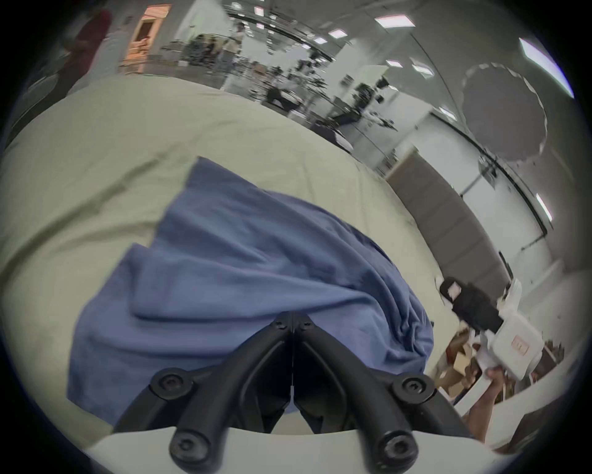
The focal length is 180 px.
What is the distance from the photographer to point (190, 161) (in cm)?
22.5

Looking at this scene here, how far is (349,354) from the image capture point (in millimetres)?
66

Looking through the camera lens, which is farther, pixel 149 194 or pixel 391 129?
pixel 391 129

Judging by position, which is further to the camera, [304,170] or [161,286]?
[304,170]

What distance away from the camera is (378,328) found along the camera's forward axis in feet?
0.69

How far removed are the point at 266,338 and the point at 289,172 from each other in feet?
1.18

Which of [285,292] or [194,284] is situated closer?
[194,284]

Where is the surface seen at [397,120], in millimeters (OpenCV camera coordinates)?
(1740, -2007, 2229)

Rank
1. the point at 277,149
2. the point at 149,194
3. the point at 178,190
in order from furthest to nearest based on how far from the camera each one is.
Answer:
the point at 277,149 > the point at 178,190 > the point at 149,194

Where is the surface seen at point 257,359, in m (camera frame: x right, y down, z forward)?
(-0.017, 0.055, 0.066)

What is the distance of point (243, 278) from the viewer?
164 mm

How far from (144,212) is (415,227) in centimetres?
113.2

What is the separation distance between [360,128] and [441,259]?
3378mm

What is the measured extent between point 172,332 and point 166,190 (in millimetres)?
164

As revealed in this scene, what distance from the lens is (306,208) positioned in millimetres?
302

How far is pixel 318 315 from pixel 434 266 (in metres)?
0.84

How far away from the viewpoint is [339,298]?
0.20 metres

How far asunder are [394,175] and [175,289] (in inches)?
57.40

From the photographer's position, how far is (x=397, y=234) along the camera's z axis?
1.875ft

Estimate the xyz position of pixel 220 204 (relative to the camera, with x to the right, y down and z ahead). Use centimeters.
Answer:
(-9.5, -4.2, 20.6)

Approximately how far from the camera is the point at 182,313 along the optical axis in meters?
0.12

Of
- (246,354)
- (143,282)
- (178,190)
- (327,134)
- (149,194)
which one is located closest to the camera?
(246,354)

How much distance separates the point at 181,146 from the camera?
0.23 m
